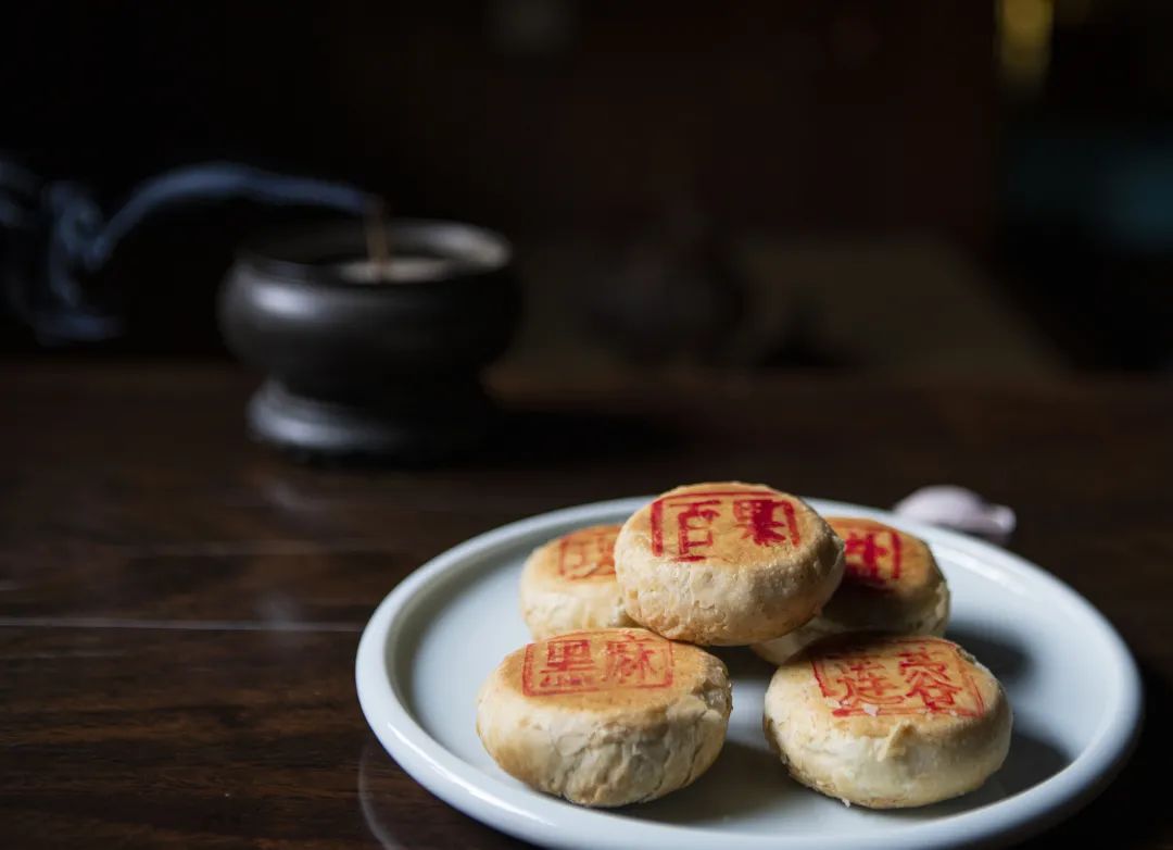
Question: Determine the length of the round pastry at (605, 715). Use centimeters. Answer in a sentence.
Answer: The actual length of the round pastry at (605, 715) is close to 6.0 centimeters.

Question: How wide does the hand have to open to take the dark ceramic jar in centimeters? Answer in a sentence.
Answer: A gripper closing on the dark ceramic jar needs an opening of about 10.5 centimeters.

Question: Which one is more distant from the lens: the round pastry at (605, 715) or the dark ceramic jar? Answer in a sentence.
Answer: Measured from the camera, the farther of the round pastry at (605, 715) and the dark ceramic jar is the dark ceramic jar.

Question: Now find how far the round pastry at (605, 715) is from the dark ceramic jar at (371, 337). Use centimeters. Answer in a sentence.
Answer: Measured point to point, the dark ceramic jar at (371, 337) and the round pastry at (605, 715) are 27.4 centimeters apart.

